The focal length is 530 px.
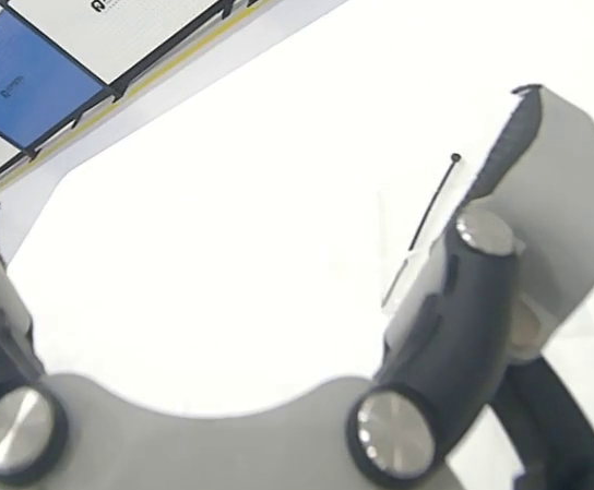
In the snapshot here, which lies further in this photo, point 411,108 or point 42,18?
point 42,18

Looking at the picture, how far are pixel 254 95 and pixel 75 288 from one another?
12.10 inches

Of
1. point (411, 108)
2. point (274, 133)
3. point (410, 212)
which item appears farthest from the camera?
point (274, 133)

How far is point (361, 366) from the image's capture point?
0.297 metres

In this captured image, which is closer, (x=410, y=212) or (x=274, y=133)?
(x=410, y=212)

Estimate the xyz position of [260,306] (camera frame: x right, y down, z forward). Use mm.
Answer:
(-25, 36, 369)

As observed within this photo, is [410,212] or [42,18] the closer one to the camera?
[410,212]

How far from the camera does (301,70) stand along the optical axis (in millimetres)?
485

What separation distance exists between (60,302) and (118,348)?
0.173 metres

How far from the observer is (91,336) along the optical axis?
1.636 feet

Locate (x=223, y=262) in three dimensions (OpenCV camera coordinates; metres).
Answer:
(-0.059, 0.009, 0.421)

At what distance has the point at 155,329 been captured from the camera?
0.439 meters

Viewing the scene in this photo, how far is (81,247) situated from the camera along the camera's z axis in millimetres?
631

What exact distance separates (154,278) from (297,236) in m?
0.171

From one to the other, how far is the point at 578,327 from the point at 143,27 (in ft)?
10.109

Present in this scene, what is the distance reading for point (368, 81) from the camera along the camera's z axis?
1.334 feet

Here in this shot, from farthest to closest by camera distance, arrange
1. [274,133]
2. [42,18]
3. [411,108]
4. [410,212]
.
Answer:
1. [42,18]
2. [274,133]
3. [411,108]
4. [410,212]

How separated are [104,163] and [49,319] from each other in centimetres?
26.7

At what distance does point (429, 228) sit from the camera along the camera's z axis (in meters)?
0.306

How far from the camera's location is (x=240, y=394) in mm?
344

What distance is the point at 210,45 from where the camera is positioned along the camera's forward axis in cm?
250.6

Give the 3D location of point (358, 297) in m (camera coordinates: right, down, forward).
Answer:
(0.036, 0.024, 0.317)

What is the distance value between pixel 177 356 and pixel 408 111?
251mm
